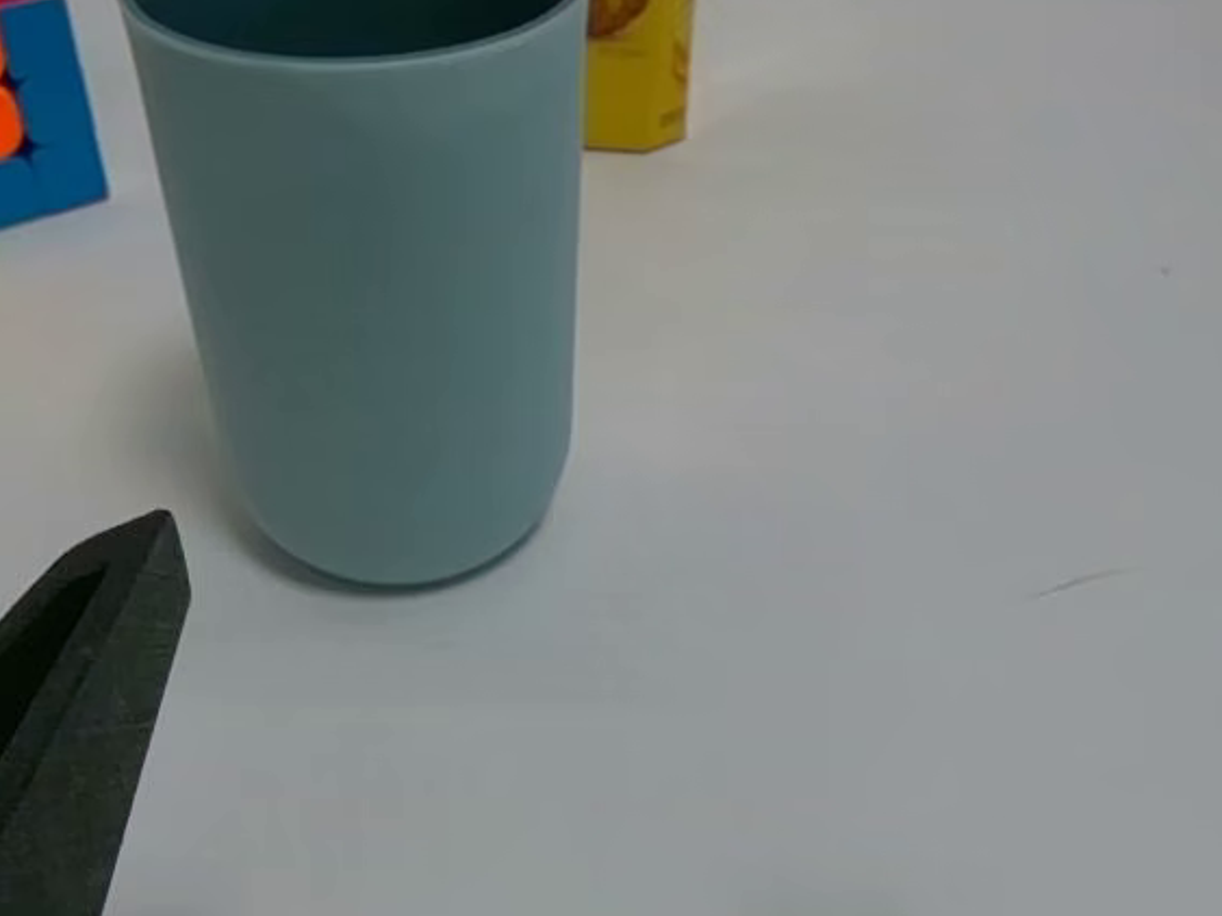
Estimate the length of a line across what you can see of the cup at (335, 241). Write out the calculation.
True span ≈ 6.5 cm
Edge pixels: (173, 235), (578, 252)
Span in the image = √((578 - 173)² + (252 - 235)²) = 405 px
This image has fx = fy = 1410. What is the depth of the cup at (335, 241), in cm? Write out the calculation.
Distance from the camera = focal length × true span / span in the image = 1410 × 6.5 / 405 = 22.6 cm
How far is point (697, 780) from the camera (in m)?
0.24
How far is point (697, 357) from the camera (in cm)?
32.9
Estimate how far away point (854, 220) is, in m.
0.38
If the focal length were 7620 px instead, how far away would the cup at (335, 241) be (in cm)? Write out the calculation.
Distance from the camera = focal length × true span / span in the image = 7620 × 6.5 / 405 = 122.3 cm
